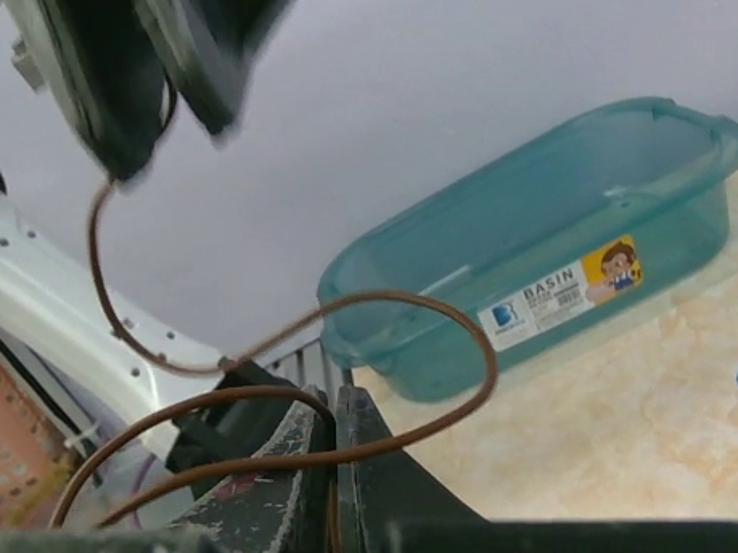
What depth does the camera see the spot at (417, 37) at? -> 0.673 metres
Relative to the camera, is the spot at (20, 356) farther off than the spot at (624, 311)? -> yes
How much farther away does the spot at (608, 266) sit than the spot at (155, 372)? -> 0.098 metres
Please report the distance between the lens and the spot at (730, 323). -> 0.481 metres
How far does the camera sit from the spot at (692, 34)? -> 0.702 metres
